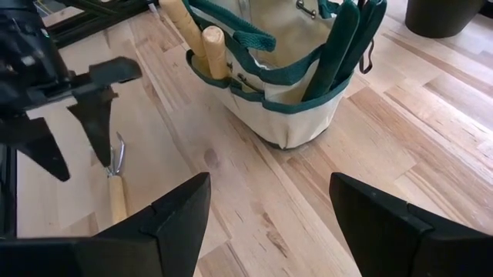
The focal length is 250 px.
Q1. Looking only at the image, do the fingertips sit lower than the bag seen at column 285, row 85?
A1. Yes

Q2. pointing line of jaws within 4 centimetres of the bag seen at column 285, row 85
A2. Yes

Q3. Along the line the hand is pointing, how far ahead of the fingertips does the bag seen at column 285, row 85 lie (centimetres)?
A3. 11.4 centimetres

